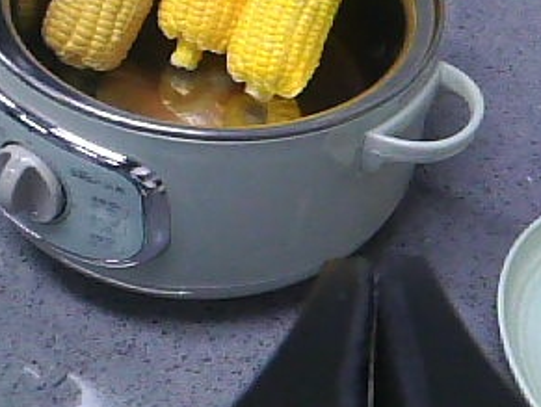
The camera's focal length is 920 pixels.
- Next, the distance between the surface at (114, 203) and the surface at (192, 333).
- Approximately 10.2cm.
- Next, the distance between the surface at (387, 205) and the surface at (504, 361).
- Approximately 10.3cm.
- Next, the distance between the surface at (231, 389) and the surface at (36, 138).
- Approximately 15.5cm.
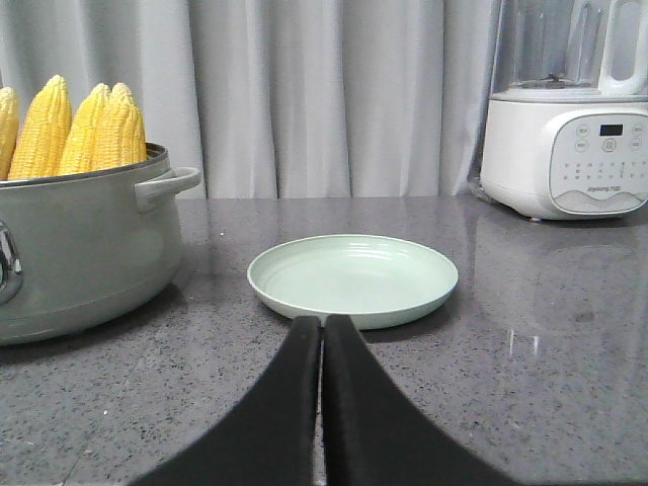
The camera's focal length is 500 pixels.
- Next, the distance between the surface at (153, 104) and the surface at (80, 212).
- Approximately 49.5cm.
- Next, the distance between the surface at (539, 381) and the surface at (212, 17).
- Approximately 69.7cm.
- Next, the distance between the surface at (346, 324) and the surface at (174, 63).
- Approximately 78.1cm.
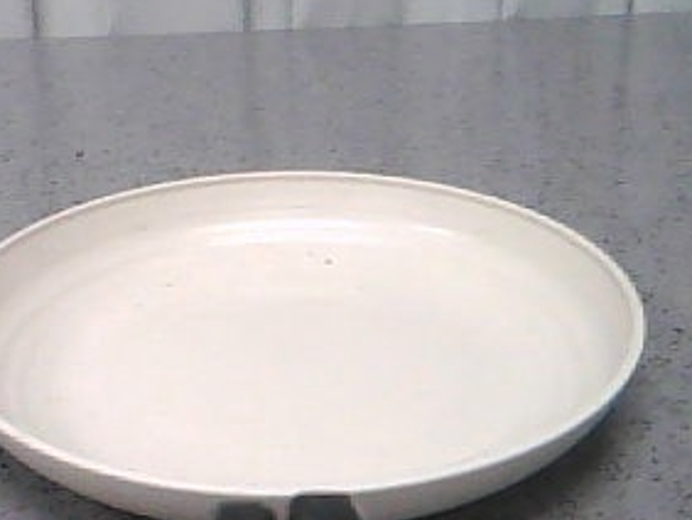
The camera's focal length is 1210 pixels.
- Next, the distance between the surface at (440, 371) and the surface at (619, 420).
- Approximately 5.1cm.
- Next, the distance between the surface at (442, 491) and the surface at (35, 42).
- Approximately 53.0cm.
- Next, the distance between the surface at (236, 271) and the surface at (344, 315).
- Approximately 4.6cm.
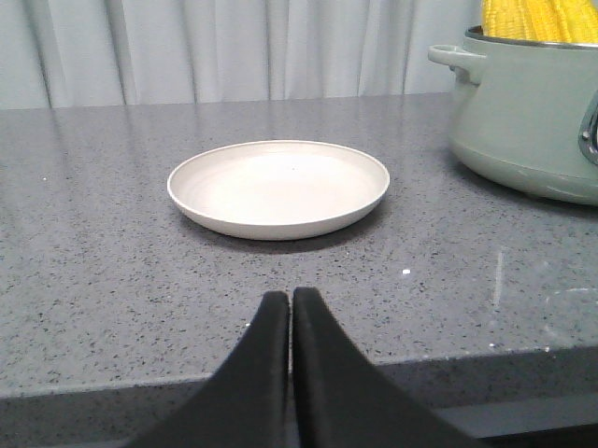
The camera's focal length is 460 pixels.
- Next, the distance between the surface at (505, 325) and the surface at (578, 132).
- Approximately 17.8cm.
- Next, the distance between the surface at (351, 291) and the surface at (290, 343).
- Approximately 20.3cm.
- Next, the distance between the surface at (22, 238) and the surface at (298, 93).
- Approximately 54.8cm.
